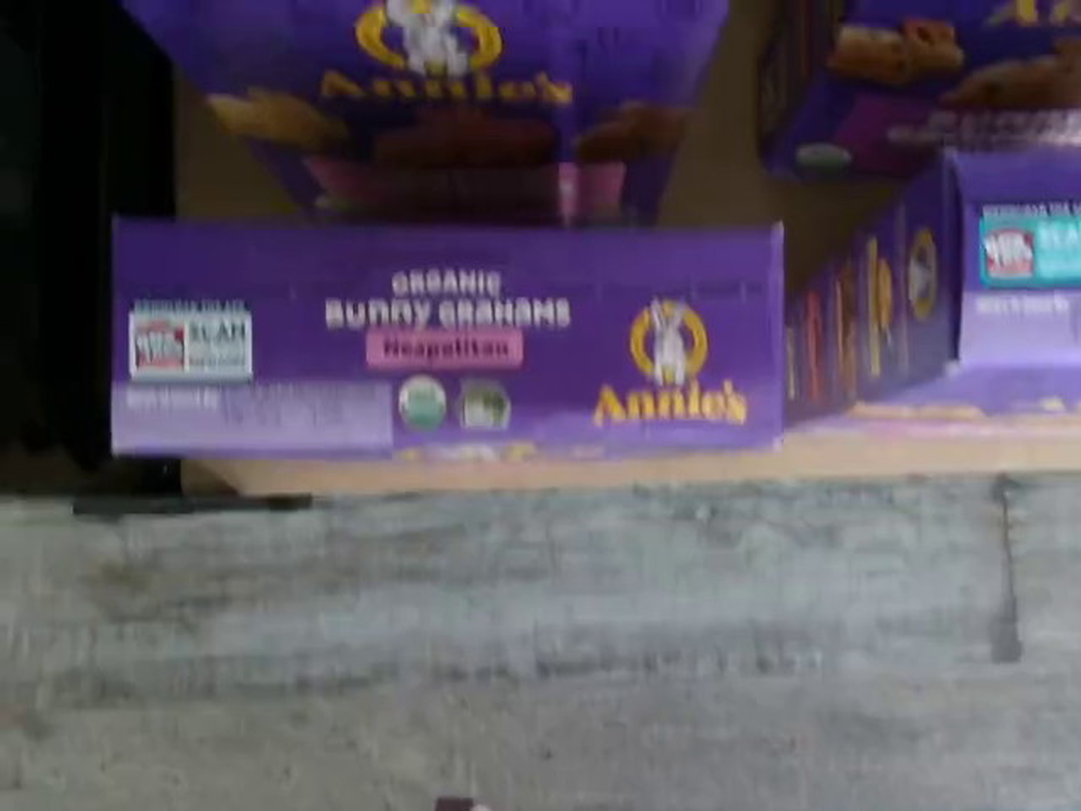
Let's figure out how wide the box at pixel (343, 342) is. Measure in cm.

It's about 4.7 cm across.

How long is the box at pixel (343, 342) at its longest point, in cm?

close to 13.5 cm

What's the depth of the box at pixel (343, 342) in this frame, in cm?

Estimated at 20.6 cm.

